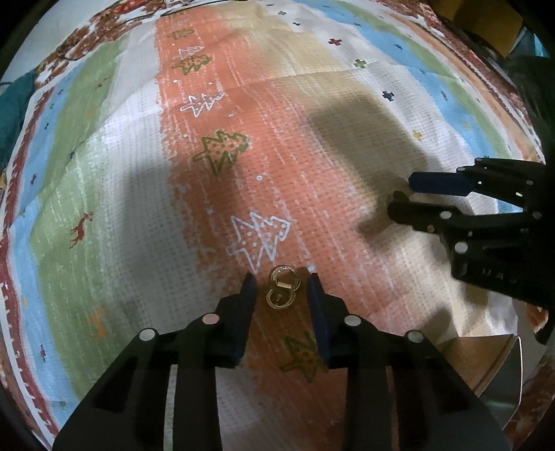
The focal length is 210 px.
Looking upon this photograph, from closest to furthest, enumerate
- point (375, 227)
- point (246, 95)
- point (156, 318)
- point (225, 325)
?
point (225, 325) → point (156, 318) → point (375, 227) → point (246, 95)

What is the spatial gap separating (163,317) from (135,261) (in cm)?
4.2

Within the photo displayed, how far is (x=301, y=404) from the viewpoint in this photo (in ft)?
0.34

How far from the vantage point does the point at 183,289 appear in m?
0.12

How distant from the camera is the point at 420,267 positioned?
0.13m

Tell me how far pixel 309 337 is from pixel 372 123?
18.2 centimetres

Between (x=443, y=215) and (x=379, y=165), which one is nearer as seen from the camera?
(x=443, y=215)

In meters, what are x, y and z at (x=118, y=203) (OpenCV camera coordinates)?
(-0.124, -0.019, 0.128)

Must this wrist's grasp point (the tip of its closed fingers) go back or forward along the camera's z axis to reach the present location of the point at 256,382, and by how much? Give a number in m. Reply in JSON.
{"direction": "back", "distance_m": 0.026}

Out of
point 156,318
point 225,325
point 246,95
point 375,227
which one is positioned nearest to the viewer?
point 225,325

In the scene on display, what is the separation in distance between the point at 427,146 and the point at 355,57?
5.82 inches

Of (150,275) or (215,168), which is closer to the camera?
(150,275)

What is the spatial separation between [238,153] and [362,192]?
9.4cm

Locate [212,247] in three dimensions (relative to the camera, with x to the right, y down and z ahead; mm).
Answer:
(-42, 11, 126)

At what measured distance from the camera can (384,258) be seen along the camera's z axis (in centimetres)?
13.3

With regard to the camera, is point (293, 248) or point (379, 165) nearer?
point (293, 248)

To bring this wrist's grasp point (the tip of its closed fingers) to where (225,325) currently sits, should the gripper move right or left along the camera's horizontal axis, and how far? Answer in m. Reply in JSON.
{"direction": "left", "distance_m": 0.021}

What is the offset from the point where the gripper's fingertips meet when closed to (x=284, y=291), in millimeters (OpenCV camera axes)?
(2, 2, -8)

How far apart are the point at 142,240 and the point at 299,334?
0.389 feet

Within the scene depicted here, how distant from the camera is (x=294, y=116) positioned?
0.515ft

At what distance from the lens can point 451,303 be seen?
5.04 inches

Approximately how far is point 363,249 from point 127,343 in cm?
17.4

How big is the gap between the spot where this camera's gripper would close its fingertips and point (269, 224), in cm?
3.8

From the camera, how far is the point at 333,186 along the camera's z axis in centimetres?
14.3

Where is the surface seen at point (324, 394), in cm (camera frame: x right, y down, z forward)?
(2.8, 10.8, 10.6)

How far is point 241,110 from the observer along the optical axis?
0.15 meters

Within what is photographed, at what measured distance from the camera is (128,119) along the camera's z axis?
5.64 inches
